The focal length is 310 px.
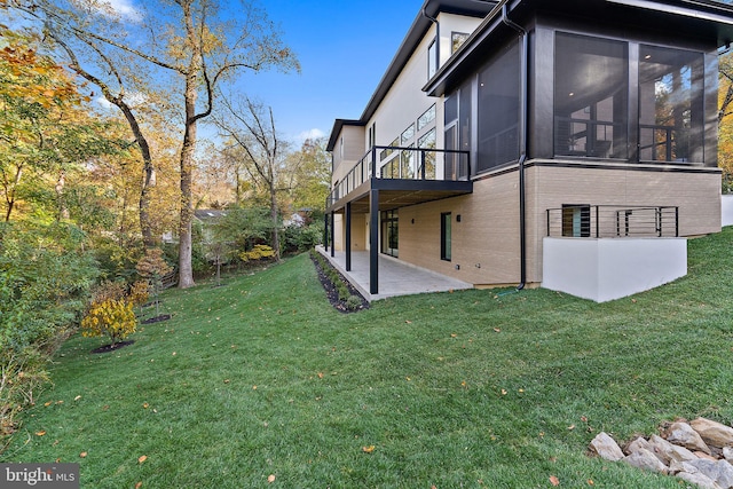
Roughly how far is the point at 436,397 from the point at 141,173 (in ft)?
53.2

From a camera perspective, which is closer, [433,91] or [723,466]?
[723,466]

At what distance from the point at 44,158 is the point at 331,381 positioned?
23.2 feet

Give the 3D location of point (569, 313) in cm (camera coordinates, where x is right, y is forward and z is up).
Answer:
(321, 493, -108)

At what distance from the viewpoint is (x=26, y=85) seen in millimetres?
4699

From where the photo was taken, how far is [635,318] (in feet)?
14.3

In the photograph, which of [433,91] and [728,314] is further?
[433,91]

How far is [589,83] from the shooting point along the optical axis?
256 inches

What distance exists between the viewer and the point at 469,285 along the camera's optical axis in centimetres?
810

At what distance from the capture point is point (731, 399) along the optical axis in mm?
2709

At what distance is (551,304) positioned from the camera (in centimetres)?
541

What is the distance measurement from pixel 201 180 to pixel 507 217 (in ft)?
66.6

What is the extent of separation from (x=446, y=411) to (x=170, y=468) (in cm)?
247

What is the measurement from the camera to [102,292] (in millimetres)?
10180

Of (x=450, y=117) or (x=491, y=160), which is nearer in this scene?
(x=491, y=160)

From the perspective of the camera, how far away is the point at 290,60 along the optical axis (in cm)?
1345

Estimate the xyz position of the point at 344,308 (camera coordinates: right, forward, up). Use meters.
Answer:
(-0.51, 7.13, -1.46)

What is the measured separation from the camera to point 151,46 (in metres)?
12.0

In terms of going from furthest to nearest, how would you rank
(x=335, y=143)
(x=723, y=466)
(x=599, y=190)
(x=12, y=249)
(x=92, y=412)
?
(x=335, y=143) > (x=599, y=190) > (x=12, y=249) > (x=92, y=412) > (x=723, y=466)

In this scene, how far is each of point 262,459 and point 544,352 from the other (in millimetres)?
3395

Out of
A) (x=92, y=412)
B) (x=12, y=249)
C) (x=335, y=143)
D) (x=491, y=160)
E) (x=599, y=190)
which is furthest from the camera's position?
(x=335, y=143)

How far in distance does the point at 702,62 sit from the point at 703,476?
926 centimetres

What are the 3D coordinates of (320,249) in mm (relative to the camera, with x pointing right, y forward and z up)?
(-3132, 21094, -309)
